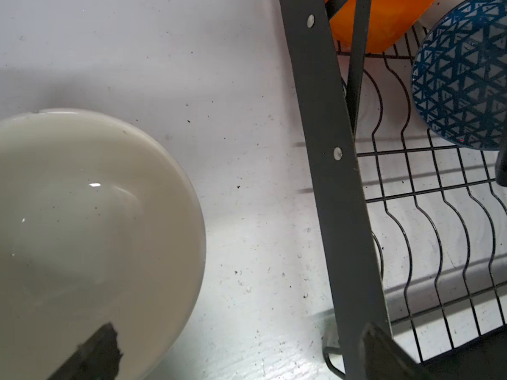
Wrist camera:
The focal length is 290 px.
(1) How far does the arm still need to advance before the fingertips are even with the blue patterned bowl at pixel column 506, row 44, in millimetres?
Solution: 173 mm
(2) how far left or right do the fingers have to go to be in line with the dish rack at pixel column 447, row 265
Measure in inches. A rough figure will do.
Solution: Right 8 in
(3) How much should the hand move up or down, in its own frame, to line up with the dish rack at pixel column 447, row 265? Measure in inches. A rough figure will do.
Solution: Down 4 in
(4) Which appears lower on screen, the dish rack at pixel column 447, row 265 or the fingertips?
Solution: The fingertips
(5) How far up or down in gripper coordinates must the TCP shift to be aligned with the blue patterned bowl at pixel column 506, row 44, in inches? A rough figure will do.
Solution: Up 3 in
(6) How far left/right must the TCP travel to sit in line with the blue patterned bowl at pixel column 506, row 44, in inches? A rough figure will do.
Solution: Right 8 in
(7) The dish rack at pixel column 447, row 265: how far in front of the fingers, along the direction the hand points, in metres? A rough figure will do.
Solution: 0.14 m
